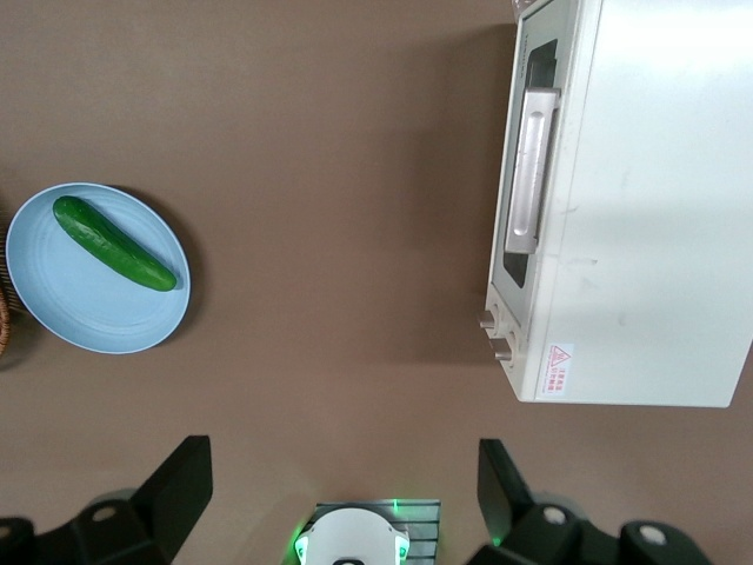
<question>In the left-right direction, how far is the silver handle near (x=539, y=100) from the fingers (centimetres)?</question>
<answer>About 13.2 cm right, I think.</answer>
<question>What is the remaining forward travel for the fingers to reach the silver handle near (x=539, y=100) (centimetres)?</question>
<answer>Around 22.1 cm forward.</answer>
